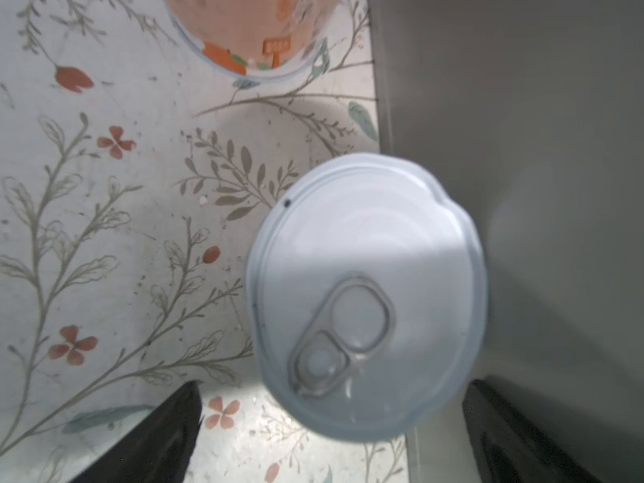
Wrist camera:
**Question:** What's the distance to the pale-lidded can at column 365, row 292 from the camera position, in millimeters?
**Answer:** about 76 mm

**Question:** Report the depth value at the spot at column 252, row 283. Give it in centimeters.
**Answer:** about 6.9 cm

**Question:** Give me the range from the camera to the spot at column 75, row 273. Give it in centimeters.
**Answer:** about 10.8 cm

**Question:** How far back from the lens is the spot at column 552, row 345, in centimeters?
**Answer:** about 7.2 cm

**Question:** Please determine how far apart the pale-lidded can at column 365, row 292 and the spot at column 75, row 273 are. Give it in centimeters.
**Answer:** about 11.2 cm

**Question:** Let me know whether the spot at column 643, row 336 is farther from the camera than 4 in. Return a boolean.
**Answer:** false

